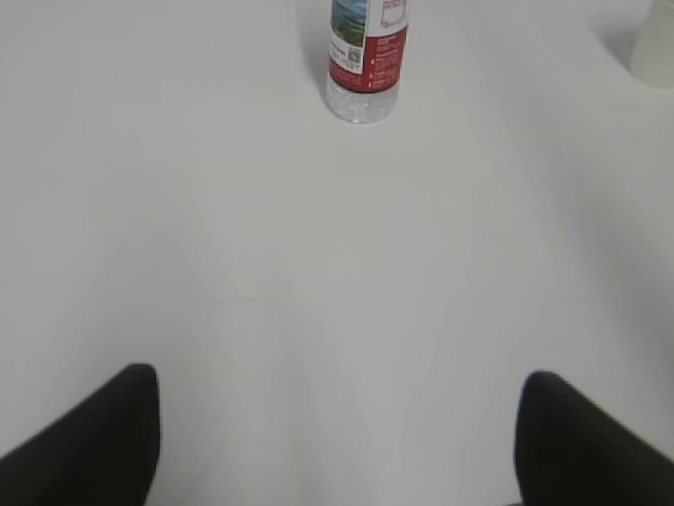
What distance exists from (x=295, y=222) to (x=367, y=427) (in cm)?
16.0

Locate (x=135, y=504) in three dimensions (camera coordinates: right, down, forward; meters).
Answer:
(-0.035, 0.044, 0.109)

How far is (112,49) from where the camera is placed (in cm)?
56.1

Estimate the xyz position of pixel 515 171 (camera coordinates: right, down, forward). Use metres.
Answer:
(0.143, -0.065, 0.482)

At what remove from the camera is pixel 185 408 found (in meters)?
0.347

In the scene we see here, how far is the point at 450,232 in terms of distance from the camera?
43.9cm

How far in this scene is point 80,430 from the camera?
0.299 ft

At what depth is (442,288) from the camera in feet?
1.336

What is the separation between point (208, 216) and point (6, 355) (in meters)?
0.155

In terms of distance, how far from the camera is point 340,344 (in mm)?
378

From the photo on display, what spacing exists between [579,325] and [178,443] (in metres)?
0.256

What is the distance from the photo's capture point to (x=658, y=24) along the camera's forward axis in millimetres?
531

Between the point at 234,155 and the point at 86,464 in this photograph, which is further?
the point at 234,155

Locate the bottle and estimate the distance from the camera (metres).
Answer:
[369, 48], 0.459 metres

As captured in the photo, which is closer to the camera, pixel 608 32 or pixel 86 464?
pixel 86 464

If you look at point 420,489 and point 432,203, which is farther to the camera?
point 432,203

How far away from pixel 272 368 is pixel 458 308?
127 millimetres

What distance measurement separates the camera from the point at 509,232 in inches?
17.40
